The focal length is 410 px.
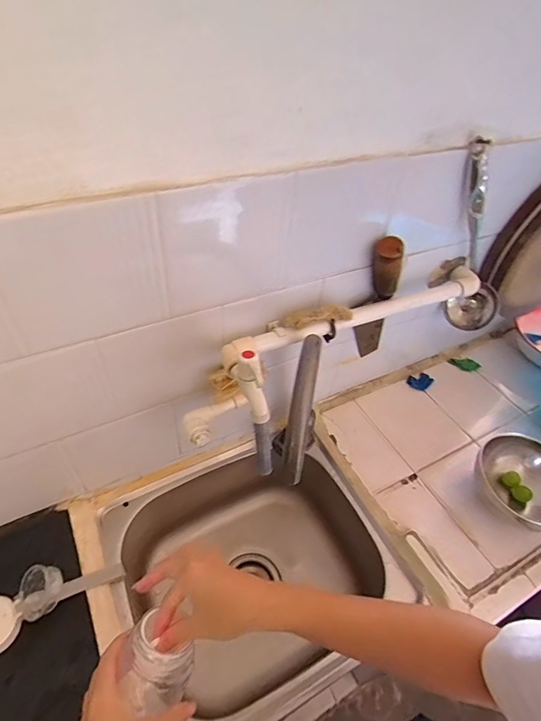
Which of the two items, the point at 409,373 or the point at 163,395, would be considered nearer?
the point at 163,395

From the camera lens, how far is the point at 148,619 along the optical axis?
38.2 cm

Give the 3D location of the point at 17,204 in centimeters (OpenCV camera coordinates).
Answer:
(-20.9, -12.9, 33.9)

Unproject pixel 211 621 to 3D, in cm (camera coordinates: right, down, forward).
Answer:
(-4.9, 22.0, 34.6)

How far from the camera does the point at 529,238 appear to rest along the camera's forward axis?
702 mm

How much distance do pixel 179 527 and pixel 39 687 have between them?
0.326m

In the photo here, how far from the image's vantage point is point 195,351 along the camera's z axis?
0.554 m

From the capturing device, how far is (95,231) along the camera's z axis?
1.262 ft

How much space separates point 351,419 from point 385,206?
410mm

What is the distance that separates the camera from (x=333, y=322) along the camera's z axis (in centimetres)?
58.5

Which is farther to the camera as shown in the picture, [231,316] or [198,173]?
[231,316]

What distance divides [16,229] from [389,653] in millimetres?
473

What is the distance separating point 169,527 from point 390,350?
0.594 metres

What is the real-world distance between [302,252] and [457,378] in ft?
1.631

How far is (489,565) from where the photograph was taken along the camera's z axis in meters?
0.627

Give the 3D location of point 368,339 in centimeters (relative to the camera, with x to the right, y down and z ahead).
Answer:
(16.9, -3.7, 71.2)

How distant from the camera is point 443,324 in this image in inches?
31.11

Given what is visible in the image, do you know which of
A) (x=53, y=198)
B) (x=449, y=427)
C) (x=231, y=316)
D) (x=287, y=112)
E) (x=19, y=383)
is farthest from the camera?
(x=449, y=427)

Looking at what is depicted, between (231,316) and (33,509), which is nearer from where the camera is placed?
(231,316)

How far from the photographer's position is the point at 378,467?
28.84 inches

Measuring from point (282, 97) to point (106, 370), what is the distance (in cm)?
35.1

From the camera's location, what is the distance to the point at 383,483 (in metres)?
0.712

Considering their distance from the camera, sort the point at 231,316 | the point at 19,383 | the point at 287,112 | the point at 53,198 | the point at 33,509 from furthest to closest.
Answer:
the point at 33,509, the point at 231,316, the point at 19,383, the point at 287,112, the point at 53,198
